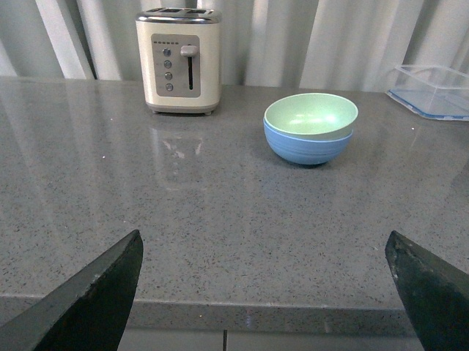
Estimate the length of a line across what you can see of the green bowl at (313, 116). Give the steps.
Real size ≈ 13.2 cm
Opposite edges: (264, 116), (356, 116)
Apparent size = 356 − 264 = 92 px
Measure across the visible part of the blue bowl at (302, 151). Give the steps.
Real size ≈ 11.1 cm
Opposite edges: (266, 140), (343, 149)
Apparent size = √((343 − 266)² + (149 − 140)²) = 78 px
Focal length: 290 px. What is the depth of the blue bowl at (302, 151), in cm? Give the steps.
Depth = focal length × real size / apparent size = 290 × 11.1 / 78 = 41.3 cm
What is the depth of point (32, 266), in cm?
26.7
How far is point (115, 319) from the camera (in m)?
0.082
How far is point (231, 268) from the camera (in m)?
0.275
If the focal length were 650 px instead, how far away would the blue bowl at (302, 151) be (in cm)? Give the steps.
Depth = focal length × real size / apparent size = 650 × 11.1 / 78 = 92.5 cm
